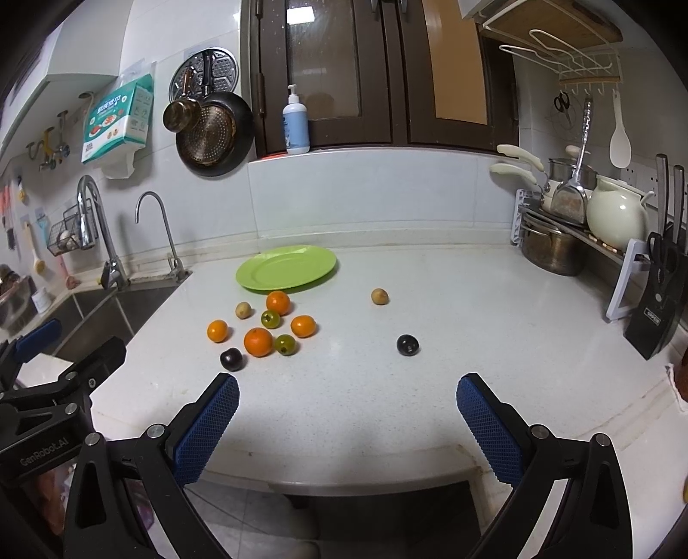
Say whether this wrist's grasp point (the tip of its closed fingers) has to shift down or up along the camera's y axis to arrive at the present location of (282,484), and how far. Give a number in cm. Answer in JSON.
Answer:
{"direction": "down", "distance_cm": 13.3}

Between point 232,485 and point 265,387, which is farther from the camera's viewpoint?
point 265,387

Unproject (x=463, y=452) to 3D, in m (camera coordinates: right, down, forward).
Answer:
(0.109, 0.147, 0.201)

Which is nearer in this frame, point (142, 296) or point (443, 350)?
point (443, 350)

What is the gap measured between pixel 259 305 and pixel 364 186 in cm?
37.4

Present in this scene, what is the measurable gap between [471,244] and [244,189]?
0.614m

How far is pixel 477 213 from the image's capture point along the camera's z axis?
630 mm

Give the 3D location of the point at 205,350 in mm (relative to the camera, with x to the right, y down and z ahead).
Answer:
(-214, 81, 351)

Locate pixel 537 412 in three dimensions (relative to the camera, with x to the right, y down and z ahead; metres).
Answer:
(0.212, 0.130, 0.219)

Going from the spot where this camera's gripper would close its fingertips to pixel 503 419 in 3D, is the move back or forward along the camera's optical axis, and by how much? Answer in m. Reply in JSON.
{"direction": "back", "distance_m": 0.059}

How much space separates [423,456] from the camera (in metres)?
0.206

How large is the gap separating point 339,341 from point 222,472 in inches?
8.93

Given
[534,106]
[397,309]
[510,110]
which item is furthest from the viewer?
[510,110]

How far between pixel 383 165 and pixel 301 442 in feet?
1.922

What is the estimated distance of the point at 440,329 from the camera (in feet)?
1.198

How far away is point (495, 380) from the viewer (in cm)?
27.2

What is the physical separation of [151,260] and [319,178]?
0.591m

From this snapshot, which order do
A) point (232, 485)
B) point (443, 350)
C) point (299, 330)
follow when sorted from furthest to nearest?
point (299, 330)
point (443, 350)
point (232, 485)

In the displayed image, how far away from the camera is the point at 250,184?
0.591 metres

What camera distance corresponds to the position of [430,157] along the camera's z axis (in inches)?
22.12

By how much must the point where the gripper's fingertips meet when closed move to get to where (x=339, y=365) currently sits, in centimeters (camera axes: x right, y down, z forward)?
(-1.2, 4.9, 19.0)

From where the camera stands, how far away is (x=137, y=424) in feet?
0.732

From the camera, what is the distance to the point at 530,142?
517mm

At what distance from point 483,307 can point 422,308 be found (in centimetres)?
10.8

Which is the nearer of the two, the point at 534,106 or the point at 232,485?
the point at 232,485

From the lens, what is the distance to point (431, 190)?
0.605m

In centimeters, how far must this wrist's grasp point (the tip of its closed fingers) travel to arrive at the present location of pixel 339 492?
15.2
